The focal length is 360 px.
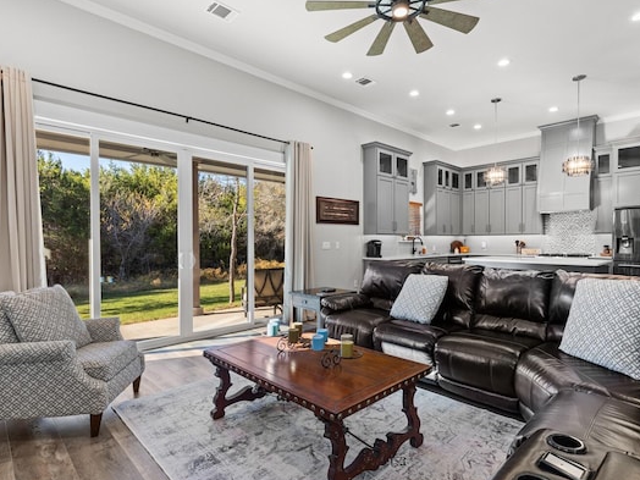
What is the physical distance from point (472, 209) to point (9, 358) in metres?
7.87

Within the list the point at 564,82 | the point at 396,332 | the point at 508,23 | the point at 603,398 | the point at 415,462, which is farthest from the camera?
the point at 564,82

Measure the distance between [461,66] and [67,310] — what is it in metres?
4.85

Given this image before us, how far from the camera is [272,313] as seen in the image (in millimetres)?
5283

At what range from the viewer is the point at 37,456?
2093 mm

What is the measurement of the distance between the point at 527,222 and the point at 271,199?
5205 millimetres

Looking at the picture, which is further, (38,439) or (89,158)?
(89,158)

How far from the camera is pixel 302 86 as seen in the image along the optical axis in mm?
5237

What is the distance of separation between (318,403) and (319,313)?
2221mm

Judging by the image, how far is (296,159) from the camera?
5022mm

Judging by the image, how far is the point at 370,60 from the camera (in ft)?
14.5

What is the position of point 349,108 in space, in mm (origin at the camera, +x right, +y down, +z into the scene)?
(510, -2179, 5927)

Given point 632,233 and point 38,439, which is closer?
point 38,439

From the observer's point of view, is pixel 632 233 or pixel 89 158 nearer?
pixel 89 158

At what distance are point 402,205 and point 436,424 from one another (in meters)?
4.67

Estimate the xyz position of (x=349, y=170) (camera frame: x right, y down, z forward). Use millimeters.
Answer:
(509, -1149, 5908)

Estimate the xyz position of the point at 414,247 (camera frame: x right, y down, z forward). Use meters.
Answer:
(1.94, 0.15, 7.16)

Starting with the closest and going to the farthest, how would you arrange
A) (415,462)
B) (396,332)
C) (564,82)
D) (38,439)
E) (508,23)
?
(415,462), (38,439), (396,332), (508,23), (564,82)

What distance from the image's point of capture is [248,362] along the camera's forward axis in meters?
2.29

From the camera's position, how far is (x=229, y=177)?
188 inches

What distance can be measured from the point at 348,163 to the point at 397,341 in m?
3.66

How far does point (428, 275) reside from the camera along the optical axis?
344 cm

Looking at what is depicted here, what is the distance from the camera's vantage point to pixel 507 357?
2275 mm
